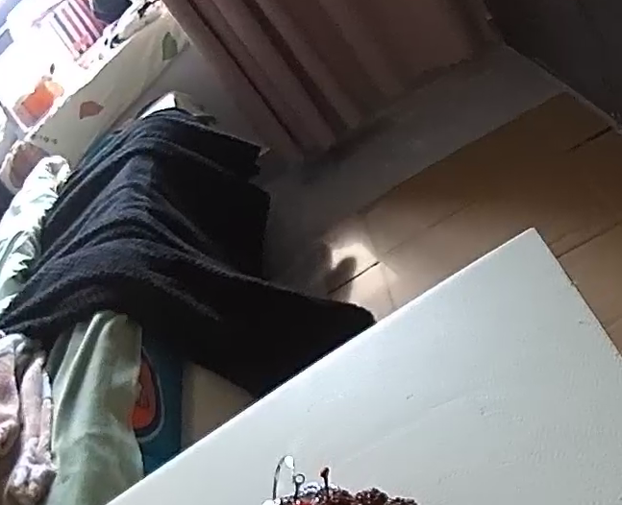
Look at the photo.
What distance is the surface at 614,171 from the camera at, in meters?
0.959m

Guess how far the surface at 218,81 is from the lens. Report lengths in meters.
1.513m

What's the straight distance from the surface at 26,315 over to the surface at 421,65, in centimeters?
120.2cm

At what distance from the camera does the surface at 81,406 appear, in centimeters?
60.9cm

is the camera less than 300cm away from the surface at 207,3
Yes

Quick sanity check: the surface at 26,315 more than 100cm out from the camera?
No

